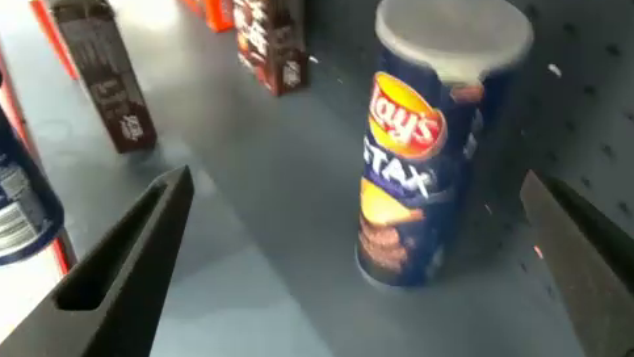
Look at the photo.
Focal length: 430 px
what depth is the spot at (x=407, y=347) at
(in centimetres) Close to 31.4 centimetres.
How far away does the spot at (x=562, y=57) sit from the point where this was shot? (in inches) I'd estimate 9.8 inches.
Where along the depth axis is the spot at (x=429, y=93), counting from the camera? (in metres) The depth is 0.208 metres.
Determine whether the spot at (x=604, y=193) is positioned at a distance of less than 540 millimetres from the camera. Yes.
